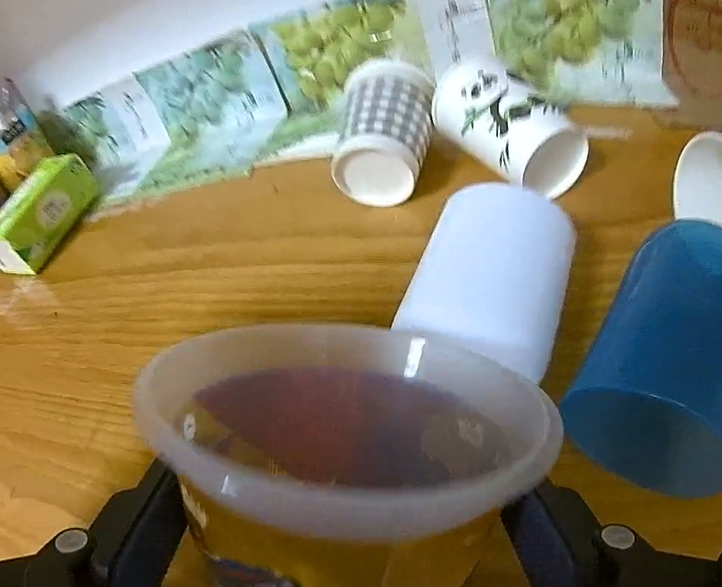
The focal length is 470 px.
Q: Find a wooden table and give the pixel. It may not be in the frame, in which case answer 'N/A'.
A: 35,390
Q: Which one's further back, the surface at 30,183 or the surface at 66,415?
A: The surface at 30,183.
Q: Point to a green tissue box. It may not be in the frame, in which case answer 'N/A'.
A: 43,215
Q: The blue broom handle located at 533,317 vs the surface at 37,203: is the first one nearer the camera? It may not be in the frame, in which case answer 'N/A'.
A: N/A
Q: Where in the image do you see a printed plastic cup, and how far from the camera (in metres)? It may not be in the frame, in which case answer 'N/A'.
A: 340,550, 0.07 m
